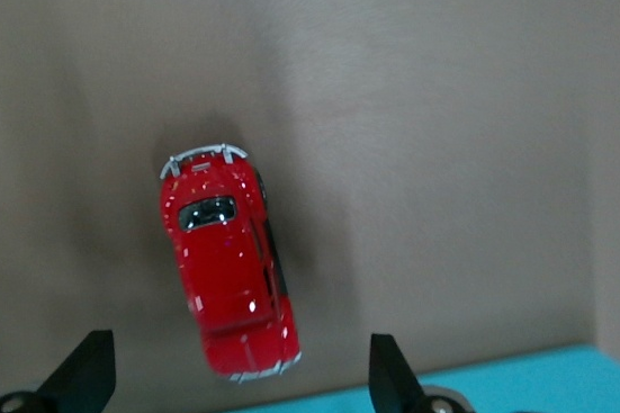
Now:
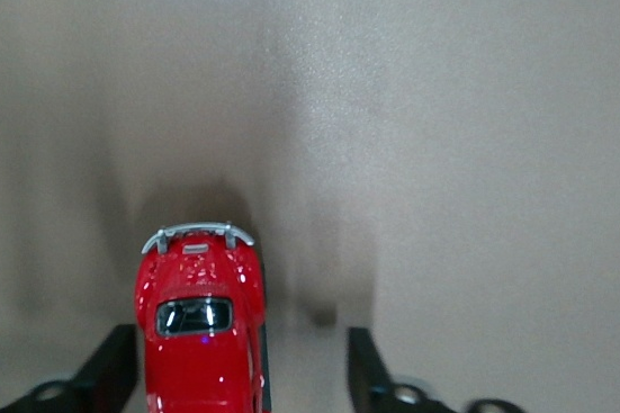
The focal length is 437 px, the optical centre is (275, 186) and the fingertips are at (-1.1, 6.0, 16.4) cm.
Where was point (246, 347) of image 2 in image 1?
[255, 231]
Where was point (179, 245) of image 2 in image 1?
[188, 168]
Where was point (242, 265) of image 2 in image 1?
[239, 172]
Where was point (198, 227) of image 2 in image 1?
[200, 150]
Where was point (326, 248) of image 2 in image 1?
[317, 156]
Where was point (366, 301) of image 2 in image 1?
[359, 196]
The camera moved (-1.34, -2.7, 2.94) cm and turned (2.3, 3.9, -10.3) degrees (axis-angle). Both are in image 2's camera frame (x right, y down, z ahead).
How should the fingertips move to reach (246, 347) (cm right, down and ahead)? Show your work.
In image 1: (255, 231)
Lens distortion: small
Corrected for the turn = (255, 231) rotated by (-2.3, -3.9, 10.3) degrees = (216, 242)
Parallax in y = 242 − 347 = -105 px
Pixels from centre = 242 − 186 = 56 px
Depth = (focal length × move down − pixels from centre × move ahead) ÷ parallax = (437 × (-2.7) − 56 × 2.94) ÷ (-105) = (-1179.9 − 164.64) ÷ (-105) = -1344.54 ÷ (-105) = 12.8 cm
Right of the camera = (x − centre x) × depth ÷ focal length = (246 − 275) × 12.8 ÷ 437 = -0.8 cm
Down from the camera = (y − centre y) × depth ÷ focal length = (347 − 186) × 12.8 ÷ 437 = 4.7 cm
From the fingertips = (right, down, depth) − fingertips = (-0.8, 4.7, 12.8) − (-1.1, 6.0, 16.4) = (0.3, -1.3, -3.6) cm
Between the fingers? maybe
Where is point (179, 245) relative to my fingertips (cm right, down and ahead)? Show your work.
In image 1: (188, 168)
Lens distortion: small
Corrected for the turn = (188, 168) rotated by (-2.3, -3.9, 10.3) degrees = (160, 167)
Parallax in y = 167 − 245 = -78 px
Pixels from centre = 167 − 186 = -19 px
Depth = (focal length × move down − pixels from centre × move ahead) ÷ parallax = (437 × (-2.7) − (-19) × 2.94) ÷ (-78) = (-1179.9 − (-55.86)) ÷ (-78) = -1124.04 ÷ (-78) = 14.4 cm
Right of the camera = (x − centre x) × depth ÷ focal length = (179 − 275) × 14.4 ÷ 437 = -3.2 cm
Down from the camera = (y − centre y) × depth ÷ focal length = (245 − 186) × 14.4 ÷ 437 = 1.9 cm
From the fingertips = (right, down, depth) − fingertips = (-3.2, 1.9, 14.4) − (-1.1, 6.0, 16.4) = (-2.1, -4.1, -2.0) cm
Between the fingers? no
